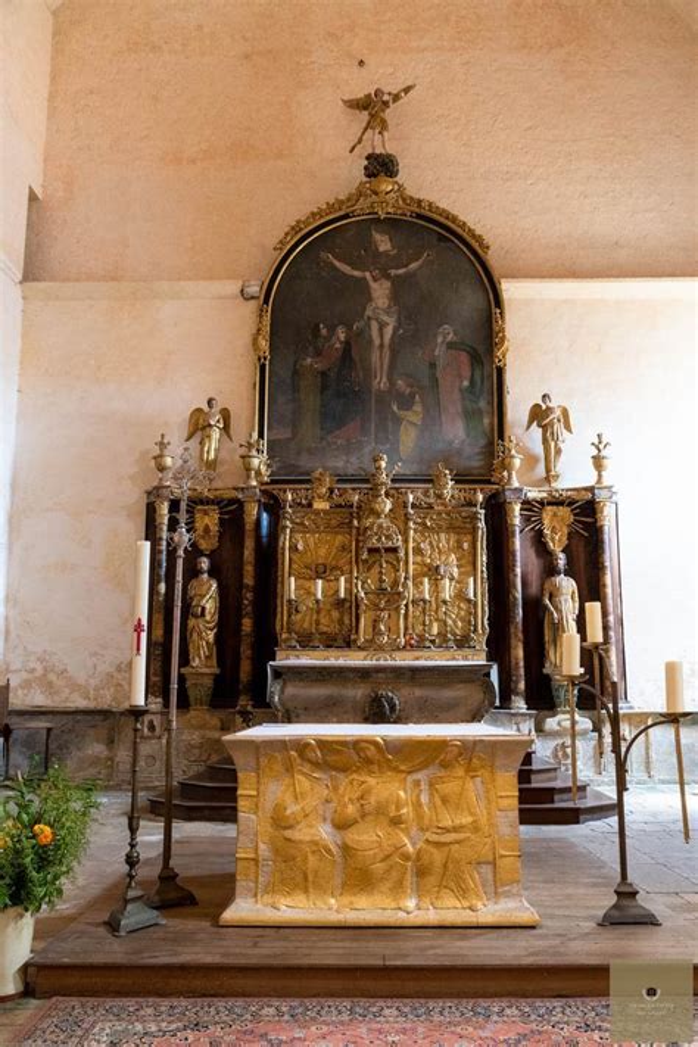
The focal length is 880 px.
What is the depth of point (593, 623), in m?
4.480
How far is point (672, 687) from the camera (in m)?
4.215
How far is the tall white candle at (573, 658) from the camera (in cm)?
448.0
